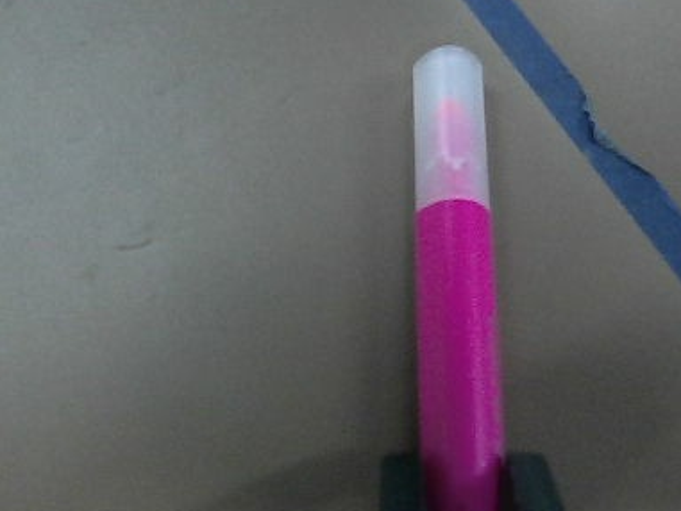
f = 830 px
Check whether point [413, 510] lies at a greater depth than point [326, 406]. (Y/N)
N.
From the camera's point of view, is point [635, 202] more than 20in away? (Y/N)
N.
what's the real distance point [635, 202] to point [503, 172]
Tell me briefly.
I'd say 1.1in.
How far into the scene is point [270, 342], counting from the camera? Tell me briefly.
The depth is 6.8in.
